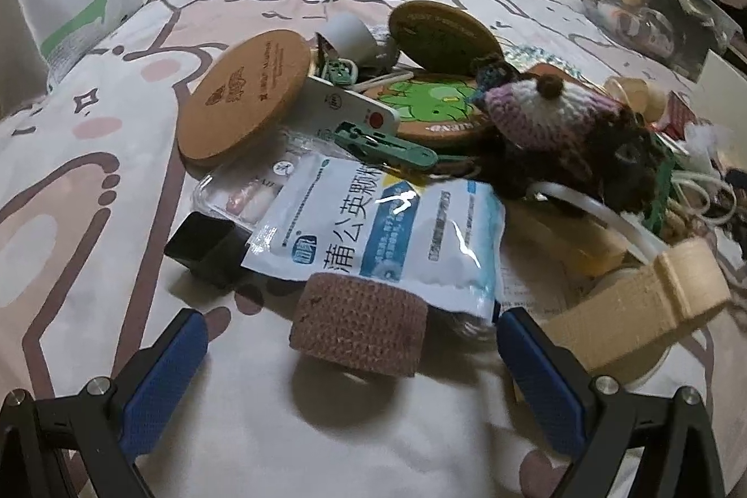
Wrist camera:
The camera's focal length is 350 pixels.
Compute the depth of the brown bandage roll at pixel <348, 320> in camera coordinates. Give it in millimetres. Looks like 94 millimetres.
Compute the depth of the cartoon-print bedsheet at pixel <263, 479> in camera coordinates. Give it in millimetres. Looks like 88 millimetres.
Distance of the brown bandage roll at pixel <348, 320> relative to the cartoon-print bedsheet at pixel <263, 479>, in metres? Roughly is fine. ~0.07 metres
